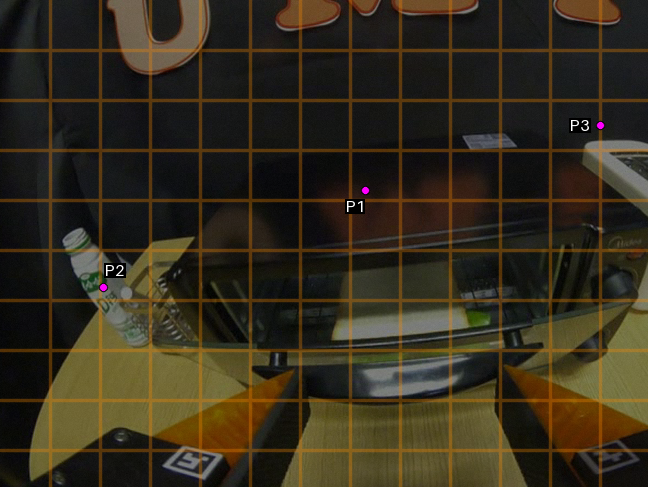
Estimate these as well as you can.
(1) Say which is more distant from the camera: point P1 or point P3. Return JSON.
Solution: {"value": "point P3"}
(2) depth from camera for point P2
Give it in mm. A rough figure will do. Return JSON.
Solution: {"value_mm": 369}
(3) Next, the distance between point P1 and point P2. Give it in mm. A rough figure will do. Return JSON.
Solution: {"value_mm": 335}
